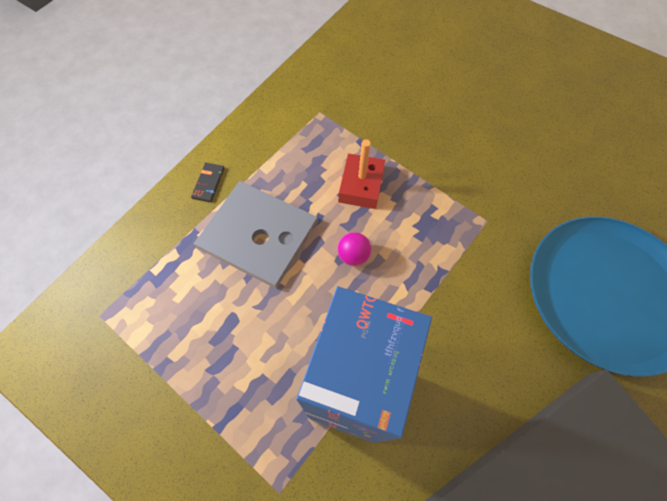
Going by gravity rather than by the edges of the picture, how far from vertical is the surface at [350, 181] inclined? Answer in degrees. 90
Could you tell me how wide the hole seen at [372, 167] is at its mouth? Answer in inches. 0.4
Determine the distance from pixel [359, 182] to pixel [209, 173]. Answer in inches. 7.8
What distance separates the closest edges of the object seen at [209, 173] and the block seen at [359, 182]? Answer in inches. 6.2
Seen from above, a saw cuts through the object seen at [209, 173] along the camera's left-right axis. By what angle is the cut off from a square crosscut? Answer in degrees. 12
